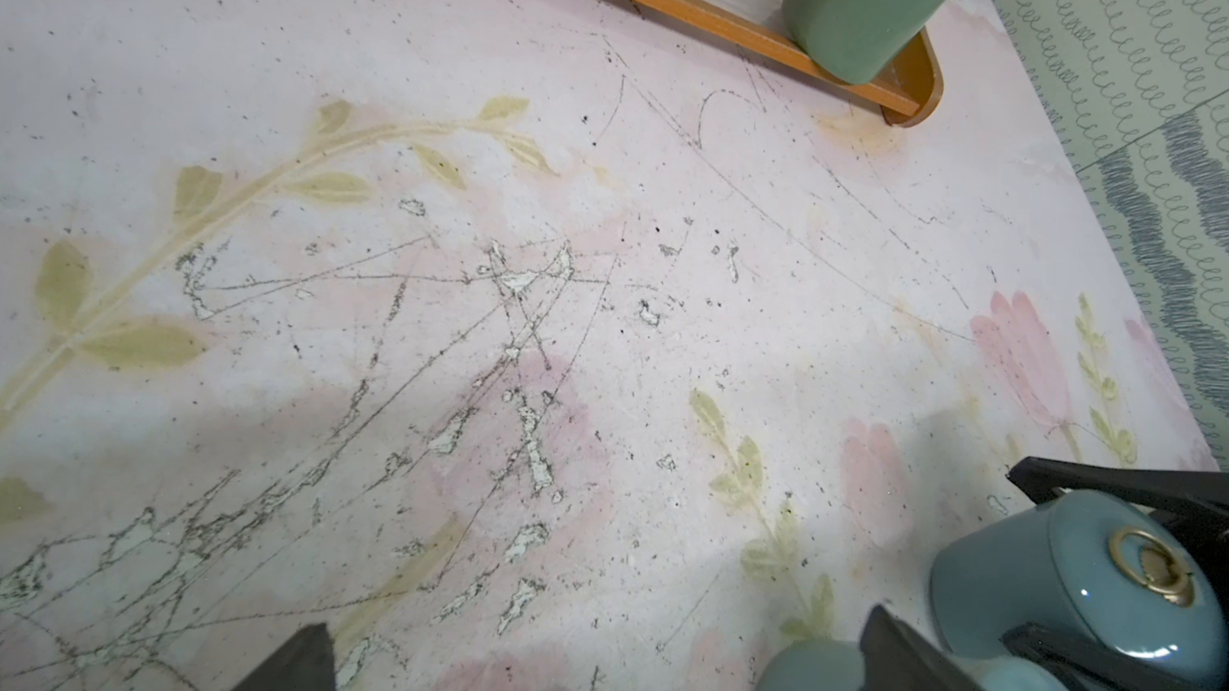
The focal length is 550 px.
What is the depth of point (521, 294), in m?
0.23
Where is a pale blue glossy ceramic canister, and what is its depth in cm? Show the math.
Position in the image: (1078, 567)
Endpoints: (1077, 634), (1094, 491)
Size in pixels = √((1094 - 1077)² + (634 - 491)²) = 144 px
True size ≈ 5.8 cm
Distance = focal length × true size / size in pixels = 550 × 5.8 / 144 = 22.2 cm
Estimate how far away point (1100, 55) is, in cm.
60.4
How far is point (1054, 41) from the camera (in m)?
0.64
